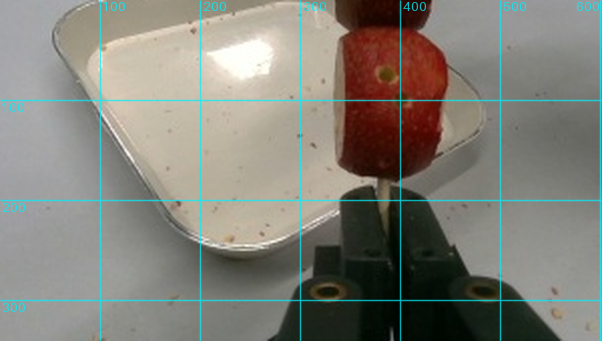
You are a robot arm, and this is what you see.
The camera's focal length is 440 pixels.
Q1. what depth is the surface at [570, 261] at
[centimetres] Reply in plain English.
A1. I'd estimate 16.7 centimeters.

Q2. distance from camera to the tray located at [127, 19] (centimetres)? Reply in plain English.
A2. I'd estimate 21.7 centimeters.

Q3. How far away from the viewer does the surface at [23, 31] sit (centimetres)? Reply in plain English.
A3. Depth: 21.8 centimeters.

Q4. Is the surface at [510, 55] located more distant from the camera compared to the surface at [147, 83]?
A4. Yes

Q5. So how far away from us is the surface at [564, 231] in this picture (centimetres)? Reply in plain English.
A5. The surface at [564, 231] sits about 17.7 centimeters away.

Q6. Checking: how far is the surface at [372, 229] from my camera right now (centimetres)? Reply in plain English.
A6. I'd estimate 8.5 centimeters.

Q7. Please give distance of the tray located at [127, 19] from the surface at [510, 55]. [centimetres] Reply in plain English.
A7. Around 21.6 centimeters, point to point.

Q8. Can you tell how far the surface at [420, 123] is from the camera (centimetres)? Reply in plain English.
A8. That's 8.1 centimeters.

